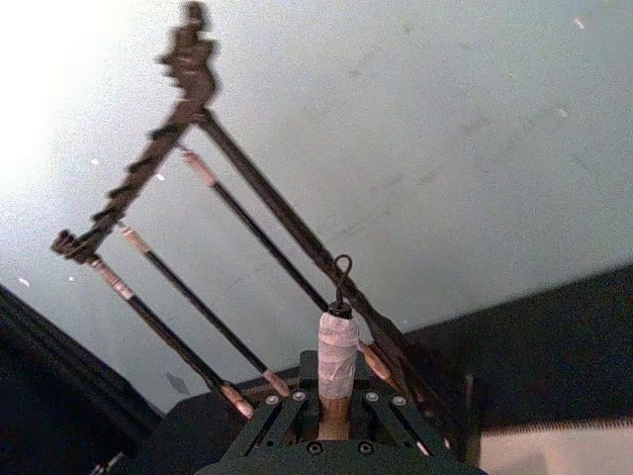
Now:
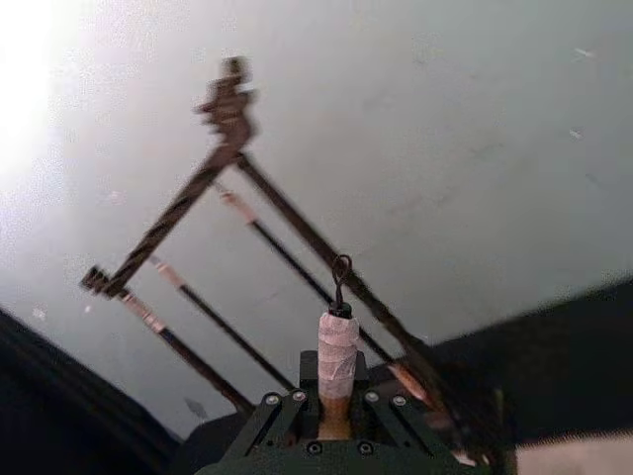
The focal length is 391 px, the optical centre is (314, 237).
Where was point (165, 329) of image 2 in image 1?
[133, 297]
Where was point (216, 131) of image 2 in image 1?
[176, 84]
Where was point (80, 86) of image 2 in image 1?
[58, 43]
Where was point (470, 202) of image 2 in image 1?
[453, 182]
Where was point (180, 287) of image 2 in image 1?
[146, 253]
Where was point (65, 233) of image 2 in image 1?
[47, 199]
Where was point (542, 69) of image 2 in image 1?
[534, 40]
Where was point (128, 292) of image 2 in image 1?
[97, 258]
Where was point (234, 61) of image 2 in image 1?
[194, 7]
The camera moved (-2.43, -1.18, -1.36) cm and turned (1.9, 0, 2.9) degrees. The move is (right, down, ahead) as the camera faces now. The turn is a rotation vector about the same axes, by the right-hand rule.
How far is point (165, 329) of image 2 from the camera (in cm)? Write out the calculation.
Match in image 1: (133, 297)
Lens distortion: small
With the camera's turn undone = (133, 297) rotated by (-1.9, 0, -2.9) degrees = (136, 320)
Shift in x = 136 - 165 = -29 px
Pixels from centre = 136 - 314 = -178 px
Depth = (focal length * move right - pixels from centre * move ahead) / shift = (391 * (-2.43) - (-178) * (-1.36)) / (-29) = (-950.13 - 242.08) / (-29) = -1192.21 / (-29) = 41.1 cm
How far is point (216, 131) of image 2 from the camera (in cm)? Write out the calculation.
Match in image 1: (176, 84)
Lens distortion: small
With the camera's turn undone = (176, 84) rotated by (-1.9, 0, -2.9) degrees = (171, 106)
Shift in x = 171 - 216 = -45 px
Pixels from centre = 171 - 314 = -143 px
Depth = (focal length * move right - pixels from centre * move ahead) / shift = (391 * (-2.43) - (-143) * (-1.36)) / (-45) = (-950.13 - 194.48) / (-45) = -1144.61 / (-45) = 25.4 cm
